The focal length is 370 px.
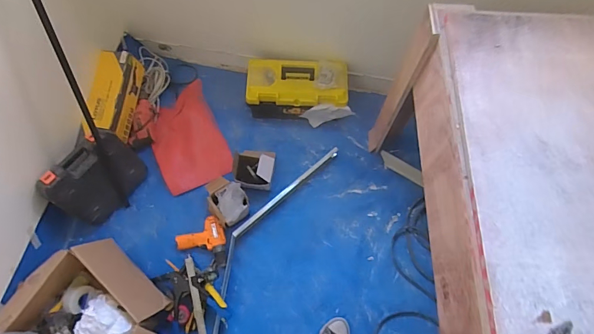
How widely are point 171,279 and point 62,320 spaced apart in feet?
1.142

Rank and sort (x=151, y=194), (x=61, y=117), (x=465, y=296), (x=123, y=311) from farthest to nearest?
(x=151, y=194) → (x=61, y=117) → (x=123, y=311) → (x=465, y=296)

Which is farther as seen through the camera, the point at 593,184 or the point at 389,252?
the point at 389,252

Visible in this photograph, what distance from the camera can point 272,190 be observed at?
4.689ft

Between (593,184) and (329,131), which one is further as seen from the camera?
(329,131)

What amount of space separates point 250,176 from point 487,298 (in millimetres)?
919

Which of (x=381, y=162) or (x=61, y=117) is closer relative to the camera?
(x=61, y=117)

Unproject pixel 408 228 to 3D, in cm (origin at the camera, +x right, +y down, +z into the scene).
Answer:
(42.6, 23.5, 140.9)

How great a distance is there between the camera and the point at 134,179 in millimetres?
1370

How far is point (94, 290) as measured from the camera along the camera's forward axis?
1181 millimetres

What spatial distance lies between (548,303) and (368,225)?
77.0 cm

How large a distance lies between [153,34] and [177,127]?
1.319 feet

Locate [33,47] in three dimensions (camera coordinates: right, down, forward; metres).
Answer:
(-0.756, -0.343, 1.060)

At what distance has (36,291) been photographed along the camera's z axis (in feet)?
3.515

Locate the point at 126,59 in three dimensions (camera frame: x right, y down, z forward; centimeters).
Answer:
(-63.5, -40.1, 137.4)

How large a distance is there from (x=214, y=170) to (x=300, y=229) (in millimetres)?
413

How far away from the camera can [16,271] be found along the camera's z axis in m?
1.168

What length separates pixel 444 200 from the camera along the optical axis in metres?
0.850

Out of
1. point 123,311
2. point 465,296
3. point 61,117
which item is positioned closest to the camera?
point 465,296

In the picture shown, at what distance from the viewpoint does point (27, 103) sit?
112.7 centimetres

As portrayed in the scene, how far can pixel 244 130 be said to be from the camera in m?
1.521

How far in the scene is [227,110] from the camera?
1.526 metres

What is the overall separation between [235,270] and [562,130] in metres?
1.049
